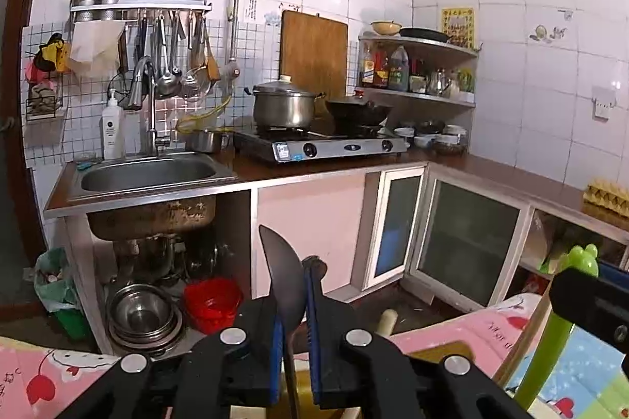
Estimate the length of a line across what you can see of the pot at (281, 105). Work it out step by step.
Actual span ≈ 22.9 cm
Edges: (254, 101), (314, 102)
Span in pixels = √((314 - 254)² + (102 - 101)²) = 60 px
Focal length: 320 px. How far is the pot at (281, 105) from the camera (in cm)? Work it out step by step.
Depth = focal length · actual span / span in pixels = 320 · 22.9 / 60 = 122.1 cm
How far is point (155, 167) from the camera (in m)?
1.059
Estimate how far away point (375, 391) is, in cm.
5.8
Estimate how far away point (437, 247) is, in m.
1.479
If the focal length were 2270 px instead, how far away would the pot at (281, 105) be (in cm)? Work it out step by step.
Depth = focal length · actual span / span in pixels = 2270 · 22.9 / 60 = 866.4 cm
